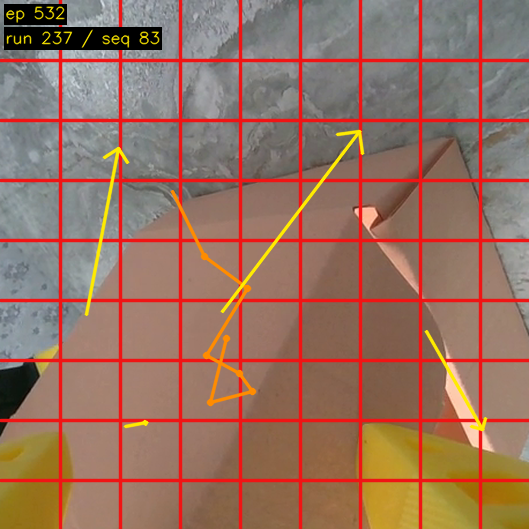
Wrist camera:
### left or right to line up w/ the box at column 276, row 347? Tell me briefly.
The box at column 276, row 347? right.

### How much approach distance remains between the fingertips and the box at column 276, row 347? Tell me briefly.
1.3 centimetres along the approach axis.

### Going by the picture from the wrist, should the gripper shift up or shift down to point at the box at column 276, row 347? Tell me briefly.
Move up in the image.

